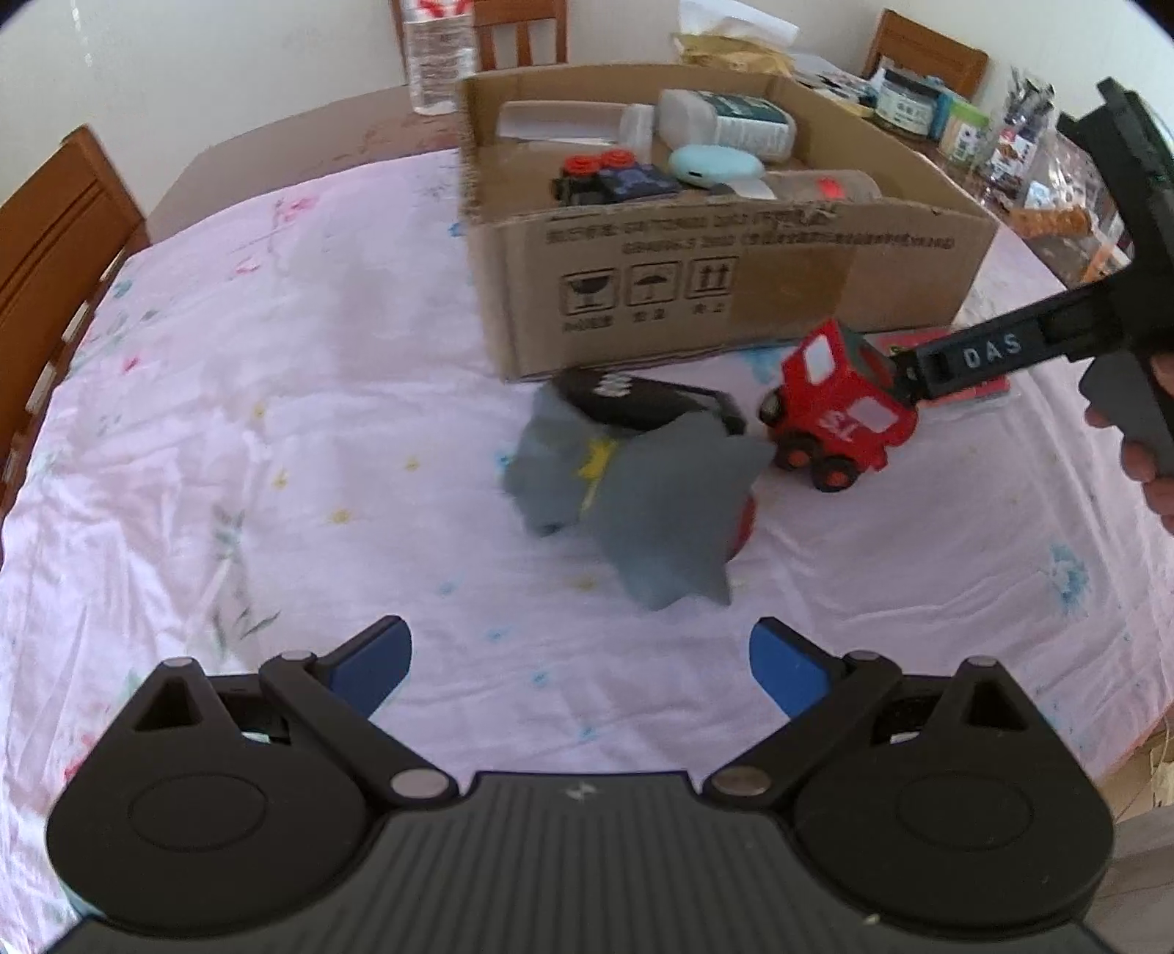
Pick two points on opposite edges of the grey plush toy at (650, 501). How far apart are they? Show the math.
True size ≈ 6.6 cm
Opposite edges: (512, 460), (739, 528)
Size in the image = √((739 − 512)² + (528 − 460)²) = 237 px
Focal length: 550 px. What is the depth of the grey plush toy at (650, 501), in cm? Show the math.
Depth = focal length × true size ÷ size in the image = 550 × 6.6 ÷ 237 = 15.3 cm
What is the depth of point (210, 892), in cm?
3.4
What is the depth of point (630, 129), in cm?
25.0
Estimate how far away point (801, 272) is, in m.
0.196
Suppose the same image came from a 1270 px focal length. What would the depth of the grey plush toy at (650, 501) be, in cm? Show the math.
Depth = focal length × true size ÷ size in the image = 1270 × 6.6 ÷ 237 = 35.4 cm
